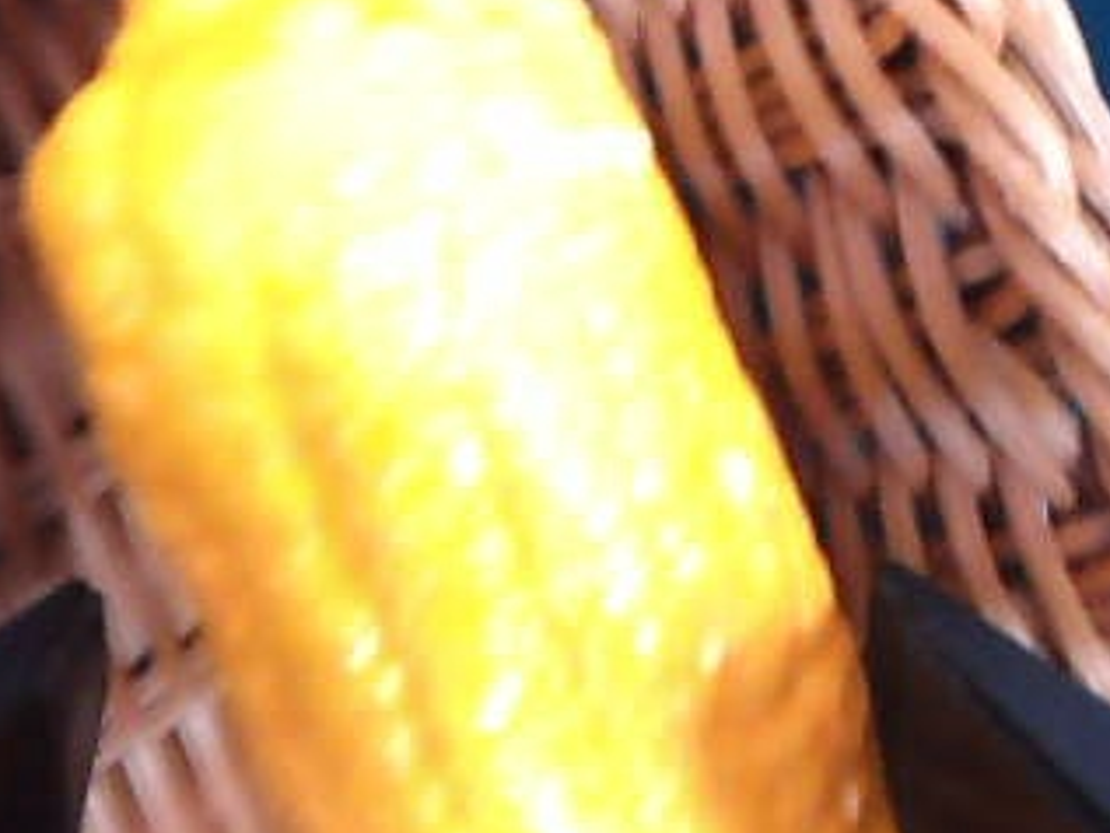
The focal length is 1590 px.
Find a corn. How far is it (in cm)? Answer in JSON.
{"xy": [467, 554], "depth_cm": 10.3}
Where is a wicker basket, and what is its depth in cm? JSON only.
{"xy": [852, 96], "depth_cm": 12.1}
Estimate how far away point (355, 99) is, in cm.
10.2
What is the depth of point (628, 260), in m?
0.11
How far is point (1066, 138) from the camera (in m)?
0.12
